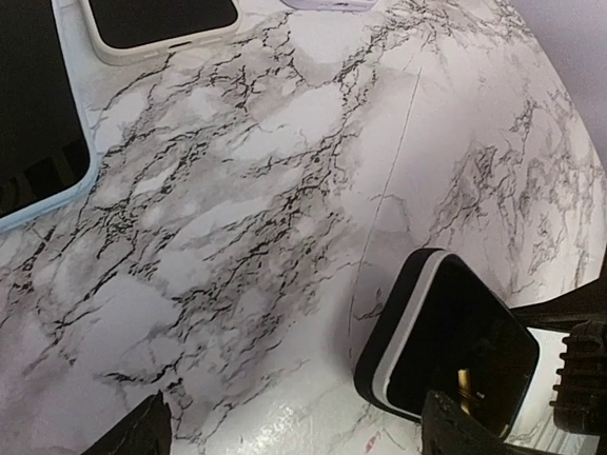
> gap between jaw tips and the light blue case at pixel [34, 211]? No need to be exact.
Approx. 0.11 m
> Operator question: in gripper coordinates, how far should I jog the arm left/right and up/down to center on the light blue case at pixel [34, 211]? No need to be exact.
Left: 0.09 m and up: 0.05 m
